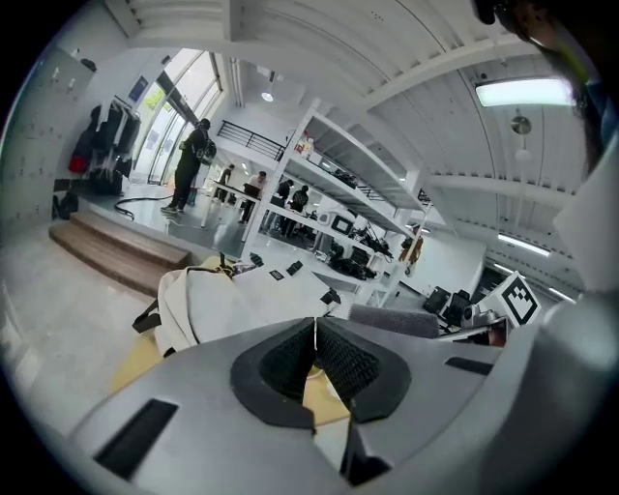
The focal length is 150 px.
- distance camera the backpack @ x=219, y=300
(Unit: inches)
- 10.0 in
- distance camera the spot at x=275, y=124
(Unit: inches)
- 209.9 in
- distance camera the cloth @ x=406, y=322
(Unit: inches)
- 6.2 in
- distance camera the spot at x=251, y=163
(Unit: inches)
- 229.7 in
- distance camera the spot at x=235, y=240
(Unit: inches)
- 85.5 in
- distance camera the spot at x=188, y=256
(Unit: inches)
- 54.1 in
